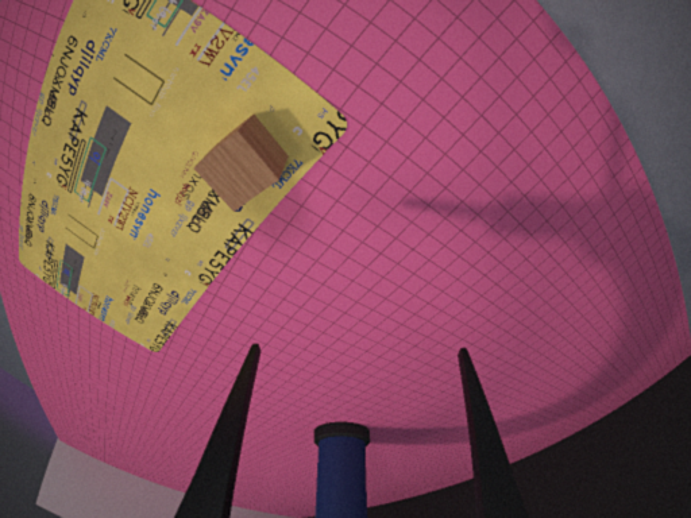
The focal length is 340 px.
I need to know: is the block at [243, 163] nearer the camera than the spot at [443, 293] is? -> yes
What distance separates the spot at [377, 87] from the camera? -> 18.3 cm
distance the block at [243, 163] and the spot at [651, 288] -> 46.1 cm
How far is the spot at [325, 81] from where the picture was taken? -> 18.1 cm
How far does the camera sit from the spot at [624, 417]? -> 51.6 cm
